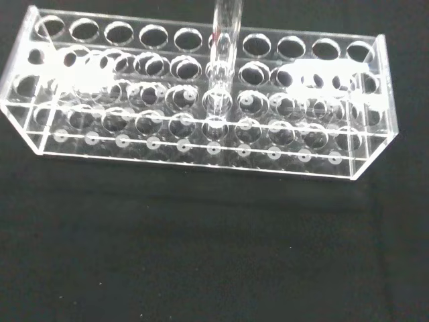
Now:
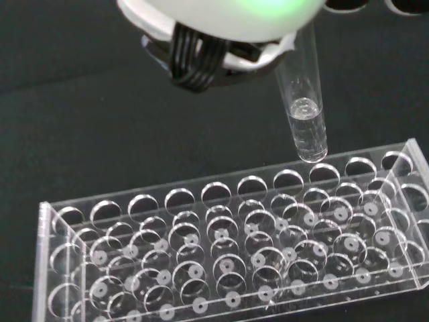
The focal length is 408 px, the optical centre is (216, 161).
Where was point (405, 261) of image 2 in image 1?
[347, 153]
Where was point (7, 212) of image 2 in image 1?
[3, 28]
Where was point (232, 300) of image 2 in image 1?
[183, 147]
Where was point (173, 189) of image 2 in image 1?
[151, 24]
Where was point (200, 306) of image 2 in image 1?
[153, 144]
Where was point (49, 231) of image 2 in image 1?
[31, 31]
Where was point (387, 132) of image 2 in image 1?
hidden
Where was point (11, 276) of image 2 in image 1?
out of view
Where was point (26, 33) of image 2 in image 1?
out of view
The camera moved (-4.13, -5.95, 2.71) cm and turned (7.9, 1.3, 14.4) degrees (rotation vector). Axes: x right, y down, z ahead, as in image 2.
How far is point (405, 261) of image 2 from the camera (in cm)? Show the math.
Same point in image 1: (347, 153)
Lens distortion: small
With the camera's turn undone = (347, 153) rotated by (-7.9, -1.3, -14.4) degrees = (338, 178)
Shift in y = 178 - 261 = -83 px
Pixels from centre = 178 - 161 = 17 px
Depth = (focal length * move down - pixels from centre * move ahead) / shift = (408 * (-5.95) - 17 * 2.71) / (-83) = (-2427.6 - 46.07) / (-83) = -2473.67 / (-83) = 29.8 cm
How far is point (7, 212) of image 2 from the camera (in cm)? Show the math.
Same point in image 1: (3, 28)
Lens distortion: small
With the camera's turn undone = (3, 28) rotated by (-7.9, -1.3, -14.4) degrees = (-22, 143)
Shift in y = 143 - 212 = -69 px
Pixels from centre = 143 - 161 = -18 px
Depth = (focal length * move down - pixels from centre * move ahead) / shift = (408 * (-5.95) - (-18) * 2.71) / (-69) = (-2427.6 - (-48.78)) / (-69) = -2378.82 / (-69) = 34.5 cm
